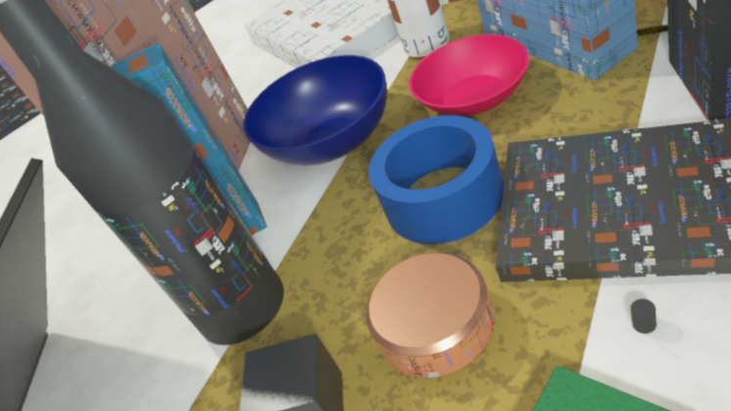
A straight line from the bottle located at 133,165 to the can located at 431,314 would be 0.208m long.
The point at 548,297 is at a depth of 0.446m.
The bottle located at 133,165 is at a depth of 0.398m.
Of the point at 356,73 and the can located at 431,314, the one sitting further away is the point at 356,73.
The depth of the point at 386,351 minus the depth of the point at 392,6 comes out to -0.258m.
